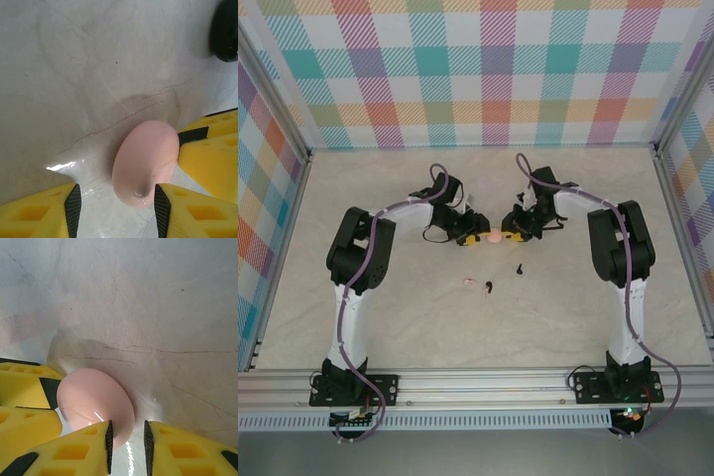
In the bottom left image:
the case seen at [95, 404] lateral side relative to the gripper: Left.
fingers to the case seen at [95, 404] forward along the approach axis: 7 millimeters.
